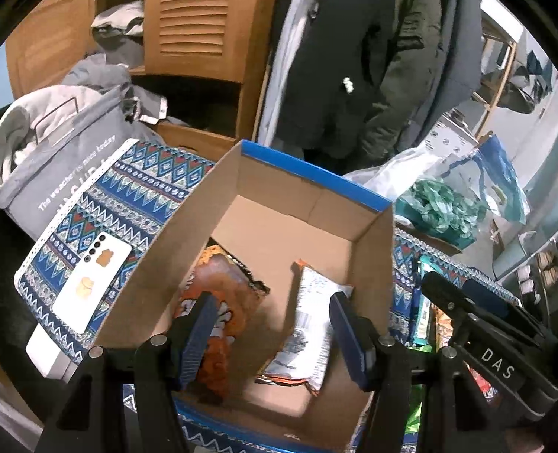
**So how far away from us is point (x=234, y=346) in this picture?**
24.2 cm

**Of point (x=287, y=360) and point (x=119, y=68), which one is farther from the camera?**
point (x=119, y=68)

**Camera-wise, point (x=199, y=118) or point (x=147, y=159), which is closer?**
point (x=147, y=159)

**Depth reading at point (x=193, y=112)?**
83.2 cm

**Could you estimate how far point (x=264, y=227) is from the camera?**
35.2 cm

